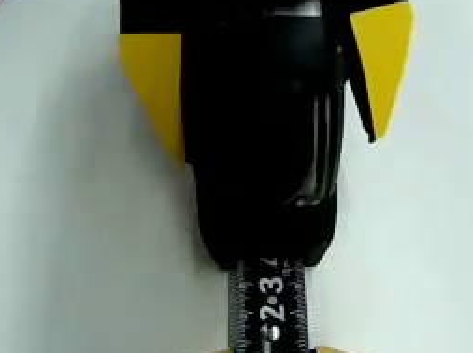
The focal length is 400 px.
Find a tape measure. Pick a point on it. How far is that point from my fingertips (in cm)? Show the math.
Where the fingertips would meet: at (293, 347), depth ≈ 12.5 cm
Tape measure: at (268, 294), depth ≈ 12.3 cm
Ahead = object depth − fingertip depth = 12.3 − 12.5 = -0.2 cm
Right of the fingertips ≈ -0.8 cm
Down from the fingertips ≈ -2.1 cm
Straight-line distance = √(ahead² + right² + down²) = √((-0.2)² + (-0.8)² + (-2.1)²) = 2.3 cm
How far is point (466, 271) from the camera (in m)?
0.142
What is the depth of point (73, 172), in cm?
17.0
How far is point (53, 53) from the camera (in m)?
0.226
